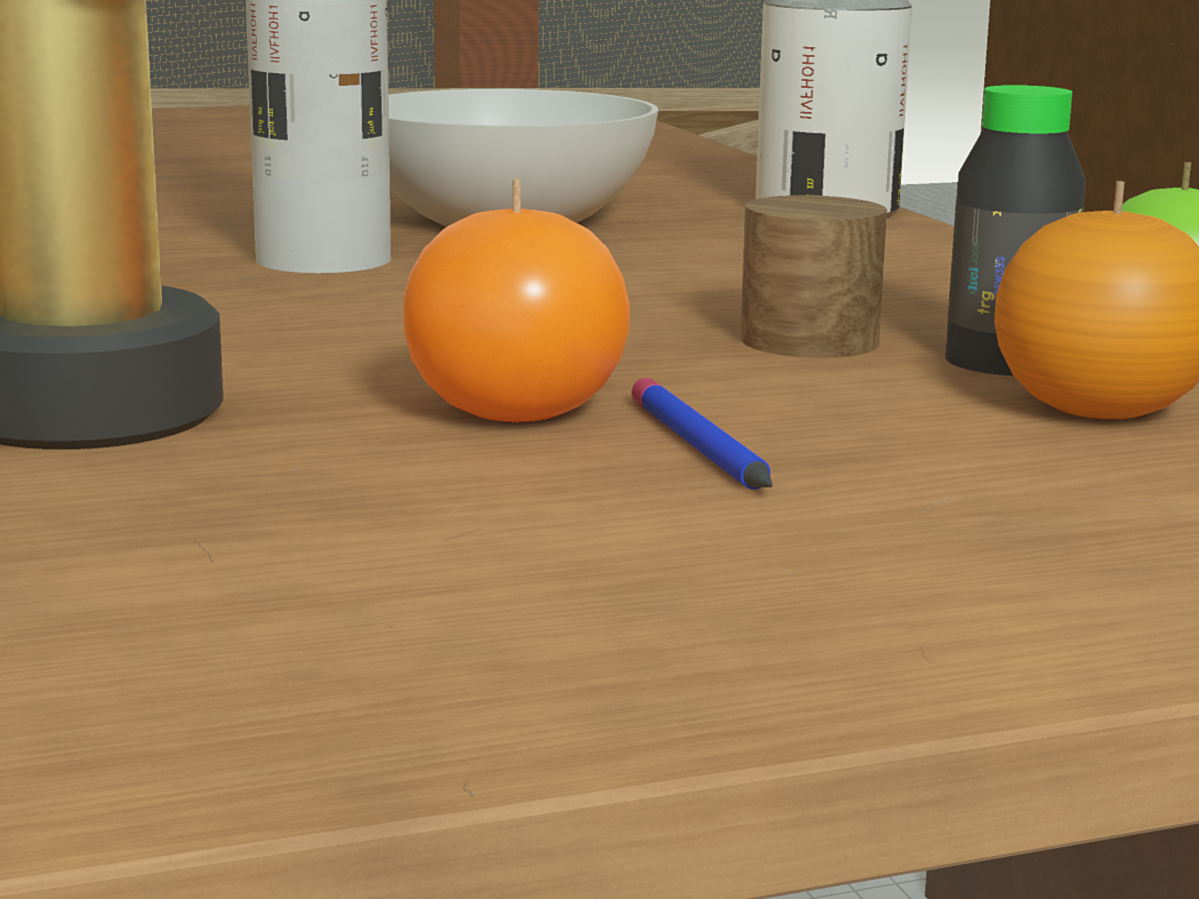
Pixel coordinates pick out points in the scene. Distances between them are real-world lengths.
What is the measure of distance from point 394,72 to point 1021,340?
3.891m

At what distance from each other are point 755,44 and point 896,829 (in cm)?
533.1

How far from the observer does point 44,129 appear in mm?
565

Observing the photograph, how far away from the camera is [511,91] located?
1004 millimetres

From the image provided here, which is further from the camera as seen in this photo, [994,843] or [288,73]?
[288,73]

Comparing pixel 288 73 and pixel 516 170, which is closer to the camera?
pixel 288 73

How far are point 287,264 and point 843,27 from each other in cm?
29.9

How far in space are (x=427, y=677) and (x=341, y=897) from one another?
0.073 m

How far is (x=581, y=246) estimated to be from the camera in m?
0.592

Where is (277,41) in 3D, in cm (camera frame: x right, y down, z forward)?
(-13.5, -17.1, 80.4)

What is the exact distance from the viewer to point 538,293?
0.578 meters

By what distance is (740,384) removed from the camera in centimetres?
66.4

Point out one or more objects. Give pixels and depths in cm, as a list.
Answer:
- can [833,99]: 94.0 cm
- bowl [495,155]: 87.2 cm

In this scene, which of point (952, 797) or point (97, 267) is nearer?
point (952, 797)

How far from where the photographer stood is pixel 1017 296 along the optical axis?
61.2 cm

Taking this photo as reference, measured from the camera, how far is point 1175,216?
0.703 m

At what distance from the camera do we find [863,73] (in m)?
0.937

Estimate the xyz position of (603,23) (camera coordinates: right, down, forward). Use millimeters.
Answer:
(12, -1103, 4963)
